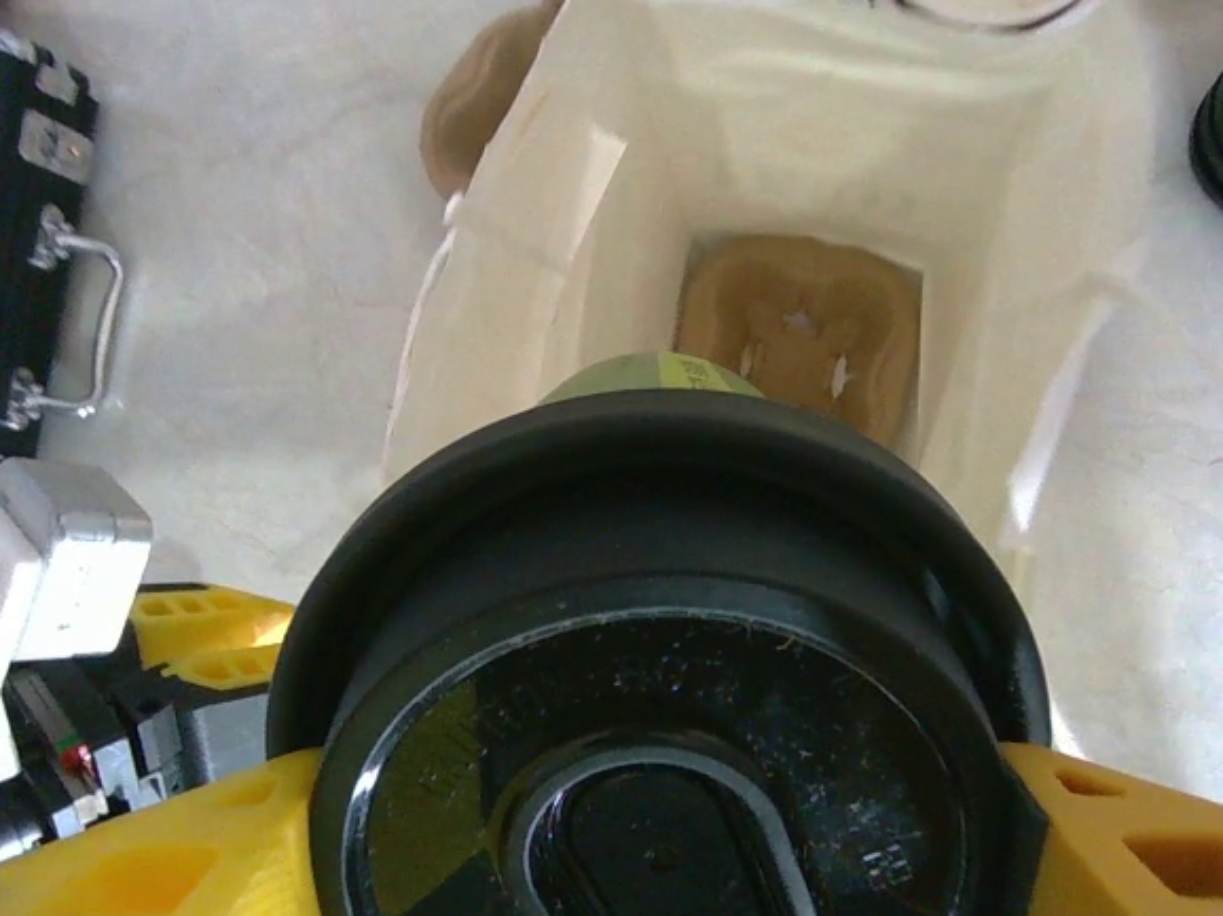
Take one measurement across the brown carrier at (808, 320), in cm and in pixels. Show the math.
Real size: about 11.6 cm
Edge pixels: (691, 271), (918, 366)
Size in the image = sqrt((918 - 691)^2 + (366 - 271)^2) = 246 px
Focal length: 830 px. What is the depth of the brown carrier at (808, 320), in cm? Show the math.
Depth = focal length * real size / size in the image = 830 * 11.6 / 246 = 39.1 cm
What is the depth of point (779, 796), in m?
0.08
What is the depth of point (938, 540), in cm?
8.6
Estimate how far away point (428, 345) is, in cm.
19.3
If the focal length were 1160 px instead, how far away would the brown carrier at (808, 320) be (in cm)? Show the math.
Depth = focal length * real size / size in the image = 1160 * 11.6 / 246 = 54.7 cm
